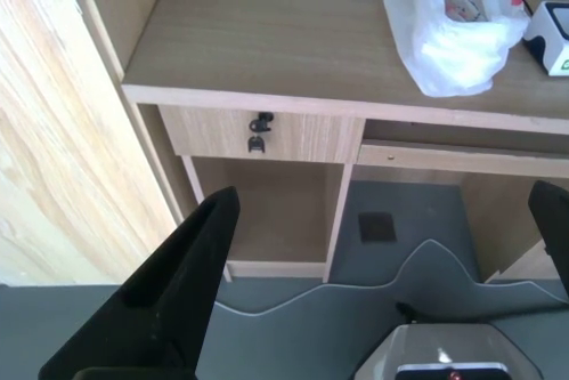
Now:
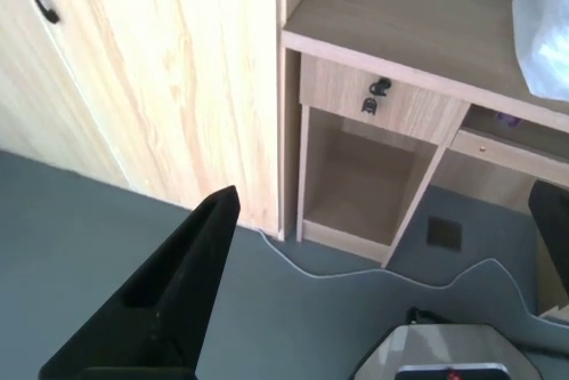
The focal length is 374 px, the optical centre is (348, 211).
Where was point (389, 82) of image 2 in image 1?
[270, 115]
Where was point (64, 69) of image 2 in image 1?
out of view
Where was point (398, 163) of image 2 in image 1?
[311, 170]
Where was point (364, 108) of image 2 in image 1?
[251, 148]
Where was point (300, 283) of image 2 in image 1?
[242, 327]
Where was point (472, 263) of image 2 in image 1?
[410, 250]
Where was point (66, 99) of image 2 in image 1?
out of view
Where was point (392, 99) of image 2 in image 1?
[280, 131]
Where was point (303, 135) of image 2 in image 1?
[194, 184]
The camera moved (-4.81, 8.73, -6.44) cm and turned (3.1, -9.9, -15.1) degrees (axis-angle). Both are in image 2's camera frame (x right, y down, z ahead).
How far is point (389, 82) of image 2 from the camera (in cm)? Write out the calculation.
In image 1: (270, 115)
Lens distortion: small
Without the rotation = (270, 115) rotated by (-3.1, 9.9, 15.1) degrees = (360, 129)
Shift in y = 129 − 82 = 47 px
Pixels from centre = 129 − 211 = -82 px
Depth = (focal length × move down − pixels from centre × move ahead) / shift = (374 × 8.73 − (-82) × (-6.44)) / 47 = (3265.02 − 528.08) / 47 = 2736.94 / 47 = 58.2 cm
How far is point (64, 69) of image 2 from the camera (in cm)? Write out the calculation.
In image 1: out of view, so can't triangulate
Estimated depth ≈ 74.1 cm
